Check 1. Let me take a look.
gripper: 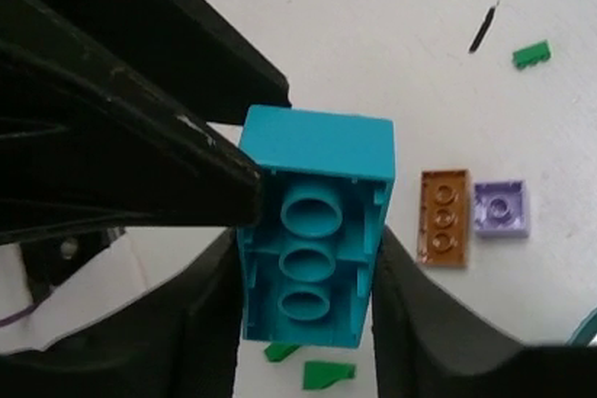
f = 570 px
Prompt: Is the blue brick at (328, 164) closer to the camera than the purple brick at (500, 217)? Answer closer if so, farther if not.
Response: closer

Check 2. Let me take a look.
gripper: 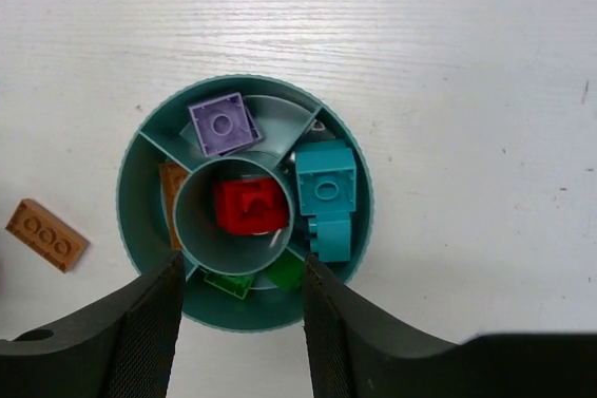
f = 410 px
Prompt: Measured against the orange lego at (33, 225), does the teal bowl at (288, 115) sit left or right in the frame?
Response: right

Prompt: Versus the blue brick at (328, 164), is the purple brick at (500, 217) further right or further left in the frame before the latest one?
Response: right

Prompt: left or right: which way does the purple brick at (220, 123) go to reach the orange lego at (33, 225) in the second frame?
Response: left

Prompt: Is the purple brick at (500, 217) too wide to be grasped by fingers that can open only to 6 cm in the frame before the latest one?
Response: no

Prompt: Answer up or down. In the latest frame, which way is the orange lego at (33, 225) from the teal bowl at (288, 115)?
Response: down

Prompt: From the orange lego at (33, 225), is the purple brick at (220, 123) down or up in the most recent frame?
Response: up

